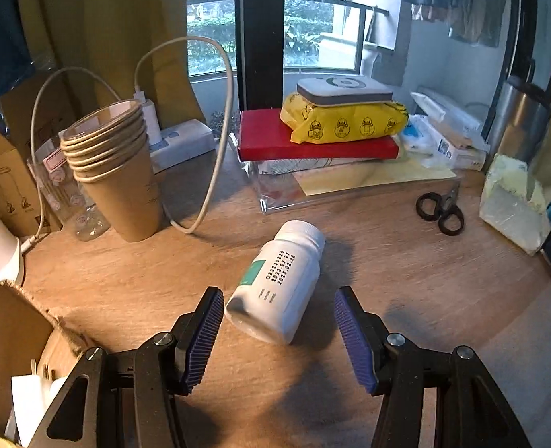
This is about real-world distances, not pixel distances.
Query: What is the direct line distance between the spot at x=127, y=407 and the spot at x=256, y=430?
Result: 3.4 inches.
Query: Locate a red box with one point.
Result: x=266, y=135
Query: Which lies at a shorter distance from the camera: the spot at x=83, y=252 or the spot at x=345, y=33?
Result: The spot at x=83, y=252.
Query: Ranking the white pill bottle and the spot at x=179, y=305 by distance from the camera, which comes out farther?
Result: The spot at x=179, y=305.
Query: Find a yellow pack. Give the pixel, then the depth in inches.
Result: x=346, y=123, 9.0 inches
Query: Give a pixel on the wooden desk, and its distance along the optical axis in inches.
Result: x=423, y=284, 6.6 inches
